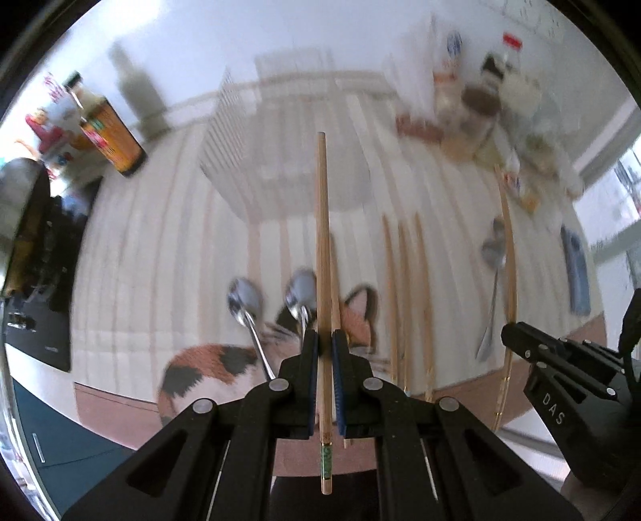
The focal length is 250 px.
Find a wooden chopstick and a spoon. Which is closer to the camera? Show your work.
Wooden chopstick: pixel (323, 273), depth ≈ 13.6 cm
Spoon: pixel (301, 286), depth ≈ 26.6 cm
Comparison: 13.6 < 26.6
Closer: wooden chopstick
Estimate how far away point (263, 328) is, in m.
0.258
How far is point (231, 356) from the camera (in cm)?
24.8
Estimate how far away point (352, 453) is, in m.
0.210
